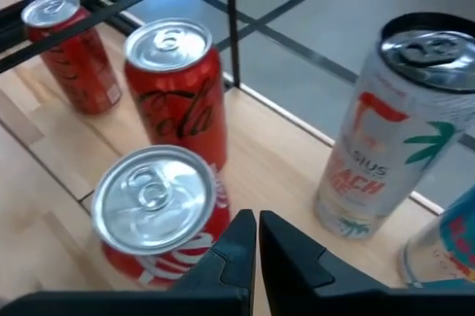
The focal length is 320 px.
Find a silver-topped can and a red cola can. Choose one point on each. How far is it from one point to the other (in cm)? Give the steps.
Silver-topped can: pixel (434, 73), depth ≈ 13.0 cm
Red cola can: pixel (172, 69), depth ≈ 18.5 cm
Difference in the image plane ≈ 12.0 cm
Depth difference = 18.5 − 13.0 = 5.5 cm
Straight-line distance = √(difference in the image plane² + depth difference²) = √(12.0² + 5.5²) = 13.2 cm
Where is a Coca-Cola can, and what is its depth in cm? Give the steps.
Position in the image: (160, 203)
Edge pixels: (111, 262), (203, 160)
Apparent size = √((203 − 111)² + (262 − 160)²) = 137 px
Actual size ≈ 6.0 cm
Depth = focal length × actual size ÷ apparent size = 320 × 6.0 ÷ 137 = 14.0 cm
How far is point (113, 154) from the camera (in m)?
0.364
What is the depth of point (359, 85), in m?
0.156
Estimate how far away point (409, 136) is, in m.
0.143
